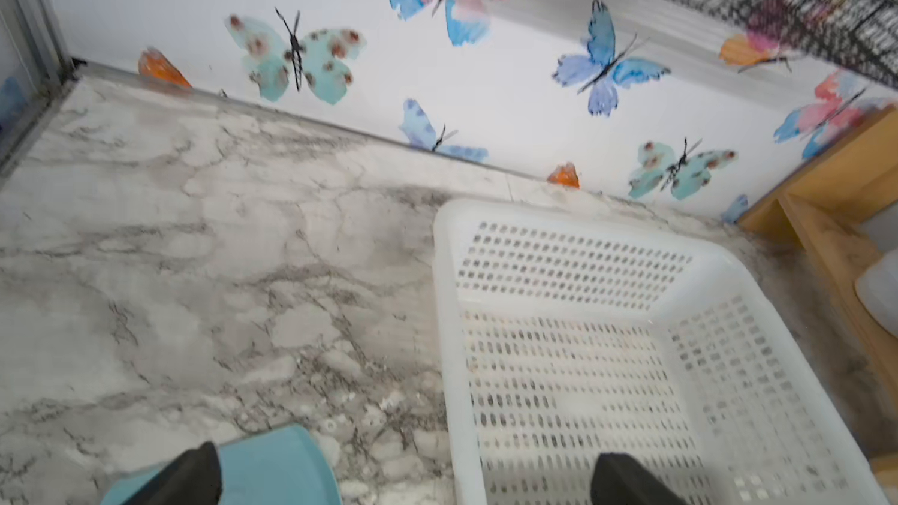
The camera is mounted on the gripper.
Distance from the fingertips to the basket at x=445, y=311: 19 centimetres.
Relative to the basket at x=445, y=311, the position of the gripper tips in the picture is lower.
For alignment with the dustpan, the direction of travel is left.
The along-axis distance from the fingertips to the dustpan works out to 11 centimetres.
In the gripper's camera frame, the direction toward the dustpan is down.
